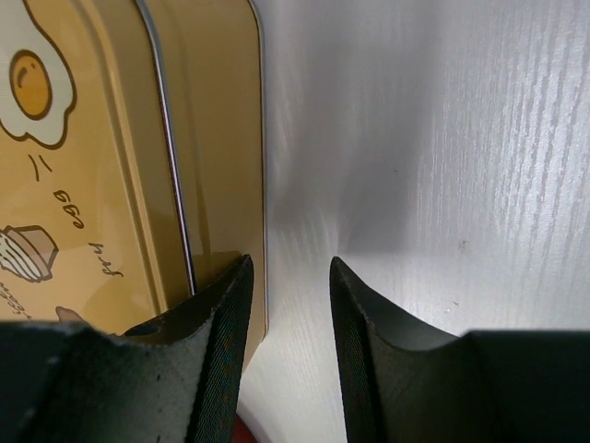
Pixel [15, 190] sits 10.4 cm from the camera.
Comparing how far pixel [536, 311] and pixel [410, 60] are from the camera, the nearer is pixel [410, 60].
Given pixel [139, 158] and pixel [265, 378], the farther one from the lens is pixel [265, 378].
The direct distance between pixel [352, 427] and pixel [410, 60] works out to 10.6 cm.
Measured in 3D, the distance from pixel [265, 378] to pixel [37, 213] is 16.2 cm.
